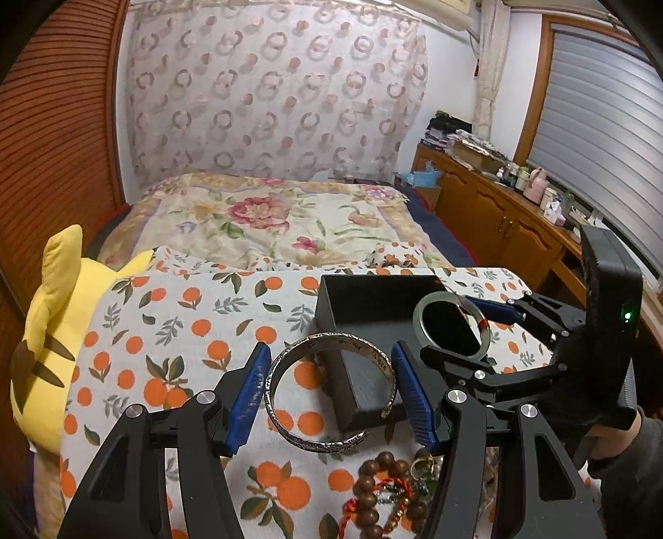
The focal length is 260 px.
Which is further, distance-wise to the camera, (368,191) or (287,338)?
(368,191)

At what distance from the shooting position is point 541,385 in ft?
0.339

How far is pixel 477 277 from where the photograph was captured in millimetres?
386

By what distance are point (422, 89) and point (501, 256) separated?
1466 mm

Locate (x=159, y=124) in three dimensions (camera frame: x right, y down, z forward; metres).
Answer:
(-1.262, -1.085, 1.372)

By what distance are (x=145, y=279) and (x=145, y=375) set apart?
0.136 metres

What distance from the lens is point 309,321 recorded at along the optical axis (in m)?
0.261

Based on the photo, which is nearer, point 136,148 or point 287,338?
point 287,338

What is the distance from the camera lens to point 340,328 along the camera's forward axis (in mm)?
257

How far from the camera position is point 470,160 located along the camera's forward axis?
1.510 m

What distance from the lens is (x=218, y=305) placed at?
0.256 metres

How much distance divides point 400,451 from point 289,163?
2.031 meters

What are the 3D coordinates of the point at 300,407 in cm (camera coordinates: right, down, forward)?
(-2.6, 11.1, 18.8)

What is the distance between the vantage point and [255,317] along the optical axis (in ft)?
0.831

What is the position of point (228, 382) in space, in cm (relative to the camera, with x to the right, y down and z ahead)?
(-3.8, 4.1, 8.4)

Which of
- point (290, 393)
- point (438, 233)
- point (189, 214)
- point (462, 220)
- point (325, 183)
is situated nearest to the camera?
point (290, 393)

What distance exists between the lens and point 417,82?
5.300 feet

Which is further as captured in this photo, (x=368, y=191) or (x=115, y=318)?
(x=368, y=191)

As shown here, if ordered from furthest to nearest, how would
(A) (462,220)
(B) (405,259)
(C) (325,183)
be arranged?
(A) (462,220)
(C) (325,183)
(B) (405,259)

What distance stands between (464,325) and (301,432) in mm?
173

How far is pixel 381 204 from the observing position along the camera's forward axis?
125.8cm

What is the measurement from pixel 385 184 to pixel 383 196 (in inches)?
32.70

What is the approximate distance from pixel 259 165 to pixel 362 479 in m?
2.040
